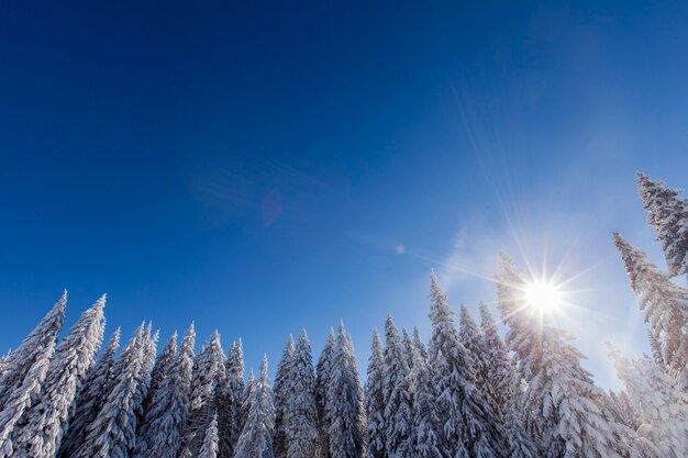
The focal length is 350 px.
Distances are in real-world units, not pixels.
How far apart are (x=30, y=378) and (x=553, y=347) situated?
38420 millimetres

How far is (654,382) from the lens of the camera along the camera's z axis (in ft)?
51.6

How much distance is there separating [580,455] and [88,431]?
37236 millimetres

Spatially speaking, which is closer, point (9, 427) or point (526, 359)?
point (526, 359)

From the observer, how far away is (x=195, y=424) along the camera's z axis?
38.5m

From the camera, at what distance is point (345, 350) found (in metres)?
39.7

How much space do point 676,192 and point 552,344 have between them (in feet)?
27.2

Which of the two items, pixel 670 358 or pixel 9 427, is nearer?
pixel 670 358

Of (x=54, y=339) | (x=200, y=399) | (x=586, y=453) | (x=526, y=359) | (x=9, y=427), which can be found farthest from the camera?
(x=200, y=399)

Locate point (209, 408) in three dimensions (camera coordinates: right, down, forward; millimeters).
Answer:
(-14782, 19669, 38812)

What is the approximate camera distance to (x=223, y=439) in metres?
37.9

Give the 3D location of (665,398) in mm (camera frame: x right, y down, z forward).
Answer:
(13463, 7088, 14805)

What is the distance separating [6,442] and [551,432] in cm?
3699

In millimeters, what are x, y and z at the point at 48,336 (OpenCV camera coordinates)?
(-28017, 10226, 33562)

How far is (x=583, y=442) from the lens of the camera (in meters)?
14.8

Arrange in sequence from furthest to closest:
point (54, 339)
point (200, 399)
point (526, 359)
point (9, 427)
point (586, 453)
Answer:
point (200, 399)
point (54, 339)
point (9, 427)
point (526, 359)
point (586, 453)

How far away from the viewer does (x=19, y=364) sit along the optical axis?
31.4 metres

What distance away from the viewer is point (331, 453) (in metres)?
35.2

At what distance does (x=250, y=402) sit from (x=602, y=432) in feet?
110

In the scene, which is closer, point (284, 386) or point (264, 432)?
point (264, 432)

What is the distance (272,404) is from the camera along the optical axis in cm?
3359

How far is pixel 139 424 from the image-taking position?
34719 millimetres

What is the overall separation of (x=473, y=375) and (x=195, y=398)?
1228 inches
